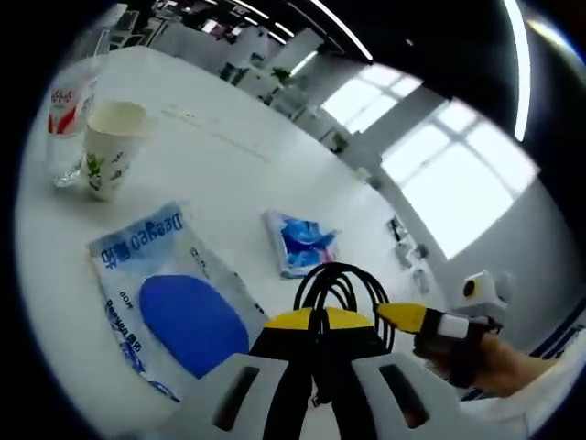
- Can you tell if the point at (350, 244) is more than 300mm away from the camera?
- yes
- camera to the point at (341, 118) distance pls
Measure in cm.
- The camera is 345.6cm from the point at (341, 118).
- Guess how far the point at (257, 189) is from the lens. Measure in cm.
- The depth is 32.8cm.
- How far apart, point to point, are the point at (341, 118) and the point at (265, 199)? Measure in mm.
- They're about 3832mm apart.
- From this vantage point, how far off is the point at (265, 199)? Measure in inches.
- I'd estimate 12.9in.
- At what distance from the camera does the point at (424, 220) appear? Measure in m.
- 2.045m from the camera.
